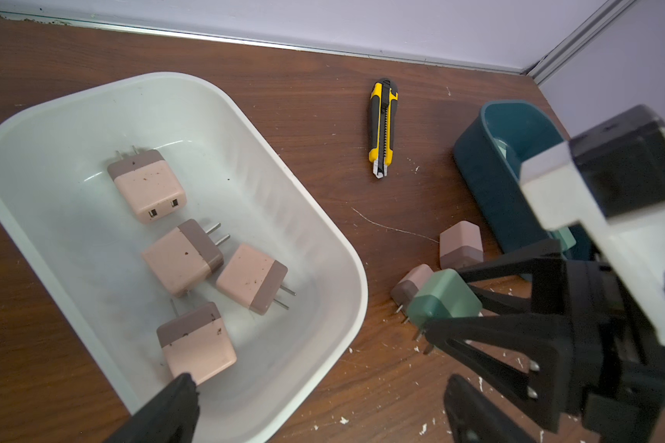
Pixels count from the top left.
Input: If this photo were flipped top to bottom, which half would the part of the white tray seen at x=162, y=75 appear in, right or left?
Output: Left.
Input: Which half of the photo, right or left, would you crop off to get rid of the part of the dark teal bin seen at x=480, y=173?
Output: Right.
